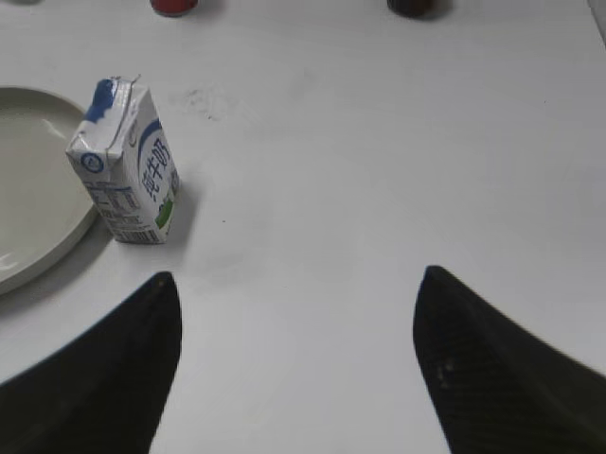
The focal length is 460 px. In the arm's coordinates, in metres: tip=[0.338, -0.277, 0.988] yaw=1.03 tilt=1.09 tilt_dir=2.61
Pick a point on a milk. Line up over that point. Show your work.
Milk: pixel (126, 164)
Going straight down, the gripper lands at: (302, 452)
Offset right in the image ≈ -0.094 m
Offset up in the image ≈ 0.128 m
Image right, in the arm's axes = (cos(yaw), sin(yaw)) = (cos(1.03), sin(1.03)) = (0.515, 0.857)
Image up, in the arm's axes = (-sin(yaw), cos(yaw)) = (-0.857, 0.515)
Move = offset right × image right + offset up × image up = -0.094 × (0.515, 0.857) + 0.128 × (-0.857, 0.515) = (-0.158, -0.015) m
Goal = tip + move = (0.338, -0.277) + (-0.158, -0.015) = (0.180, -0.292) m
Distance to move = √((-0.158)² + (-0.015)²) = 0.159 m
Lined up to begin with (within 0.02 m)? 0.159 ≥ 0.02, so no
